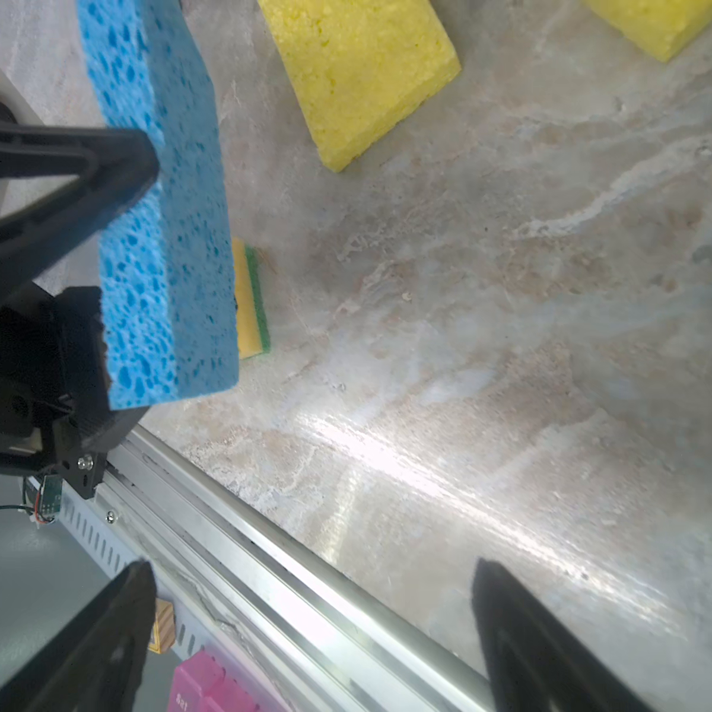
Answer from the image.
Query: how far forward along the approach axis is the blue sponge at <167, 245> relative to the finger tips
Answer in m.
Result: 0.038 m
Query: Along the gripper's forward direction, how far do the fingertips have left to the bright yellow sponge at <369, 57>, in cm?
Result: 18.3 cm
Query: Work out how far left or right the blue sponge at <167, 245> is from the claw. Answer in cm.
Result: 3.9 cm to the left
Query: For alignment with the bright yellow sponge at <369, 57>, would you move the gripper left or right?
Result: right
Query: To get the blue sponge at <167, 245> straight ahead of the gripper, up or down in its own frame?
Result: up
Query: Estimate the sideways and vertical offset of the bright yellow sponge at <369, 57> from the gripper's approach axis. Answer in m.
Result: 0.024 m to the right, 0.124 m up
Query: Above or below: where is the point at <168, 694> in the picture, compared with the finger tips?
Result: below
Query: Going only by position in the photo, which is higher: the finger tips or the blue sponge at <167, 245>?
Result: the blue sponge at <167, 245>
